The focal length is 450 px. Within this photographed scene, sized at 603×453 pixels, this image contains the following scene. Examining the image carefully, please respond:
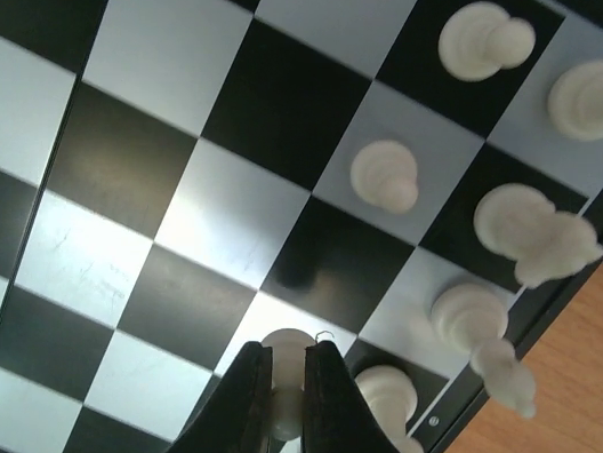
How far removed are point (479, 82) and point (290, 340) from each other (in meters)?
0.075

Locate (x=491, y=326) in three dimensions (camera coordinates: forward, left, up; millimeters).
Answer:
(114, -48, -25)

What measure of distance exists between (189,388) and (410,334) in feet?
0.224

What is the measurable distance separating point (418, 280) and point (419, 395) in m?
0.039

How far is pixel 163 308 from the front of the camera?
0.417ft

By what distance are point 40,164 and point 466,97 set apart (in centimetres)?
10.8

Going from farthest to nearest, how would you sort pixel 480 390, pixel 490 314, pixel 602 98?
pixel 480 390, pixel 490 314, pixel 602 98

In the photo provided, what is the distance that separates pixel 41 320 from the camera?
12.9 centimetres

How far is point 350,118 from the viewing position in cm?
10.8

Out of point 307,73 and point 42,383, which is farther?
point 42,383

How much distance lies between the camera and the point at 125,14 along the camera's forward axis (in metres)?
0.100

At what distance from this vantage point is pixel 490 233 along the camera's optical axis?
0.363 ft

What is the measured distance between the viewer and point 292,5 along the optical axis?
0.099 metres

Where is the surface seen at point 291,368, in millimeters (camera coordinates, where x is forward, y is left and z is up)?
(96, 2, -30)

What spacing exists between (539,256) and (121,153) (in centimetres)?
9.9

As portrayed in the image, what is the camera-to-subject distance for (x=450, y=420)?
0.141 meters

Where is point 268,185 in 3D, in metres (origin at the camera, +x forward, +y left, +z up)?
(0.114, 0.008, 0.010)

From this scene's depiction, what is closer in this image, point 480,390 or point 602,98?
point 602,98

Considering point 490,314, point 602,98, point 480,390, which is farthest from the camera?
point 480,390

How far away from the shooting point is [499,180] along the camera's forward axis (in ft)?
0.372

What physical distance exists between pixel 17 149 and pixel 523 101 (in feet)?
0.415

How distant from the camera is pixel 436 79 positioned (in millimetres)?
105
